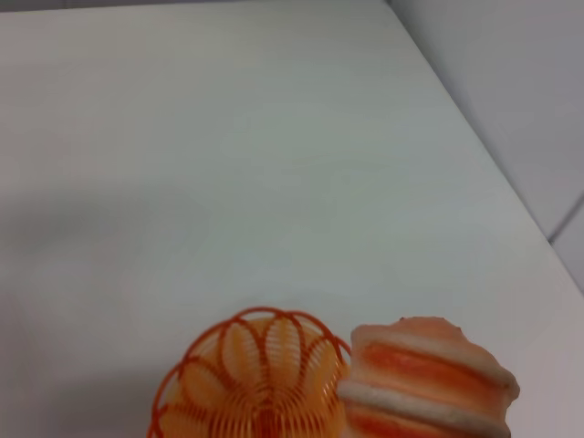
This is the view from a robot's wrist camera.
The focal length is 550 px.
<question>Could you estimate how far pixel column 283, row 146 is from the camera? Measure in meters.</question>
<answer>0.507 m from the camera.</answer>
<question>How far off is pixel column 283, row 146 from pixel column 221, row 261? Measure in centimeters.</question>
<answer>Close to 13.9 cm.</answer>
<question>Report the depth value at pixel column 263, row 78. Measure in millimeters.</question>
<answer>Its depth is about 565 mm.</answer>
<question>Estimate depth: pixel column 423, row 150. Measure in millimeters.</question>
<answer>Depth: 526 mm.</answer>
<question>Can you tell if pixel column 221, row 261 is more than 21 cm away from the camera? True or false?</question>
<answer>True.</answer>
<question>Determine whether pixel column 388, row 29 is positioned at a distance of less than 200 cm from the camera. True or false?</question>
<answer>True.</answer>
